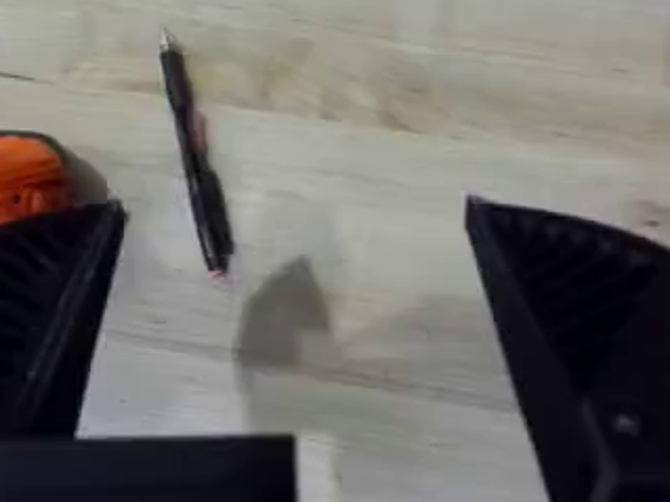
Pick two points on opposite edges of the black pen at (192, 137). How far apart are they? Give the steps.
Physical size ≈ 14.5 cm
Endpoints: (170, 31), (222, 273)
Size in the image = √((222 − 170)² + (273 − 31)²) = 248 px
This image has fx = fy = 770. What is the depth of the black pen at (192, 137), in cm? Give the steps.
Depth = focal length × physical size ÷ size in the image = 770 × 14.5 ÷ 248 = 45.0 cm
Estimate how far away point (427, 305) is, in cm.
39.8
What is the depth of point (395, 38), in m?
0.435
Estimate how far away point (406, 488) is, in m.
0.378
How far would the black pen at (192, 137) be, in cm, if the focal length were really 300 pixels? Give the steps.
Depth = focal length × physical size ÷ size in the image = 300 × 14.5 ÷ 248 = 17.5 cm
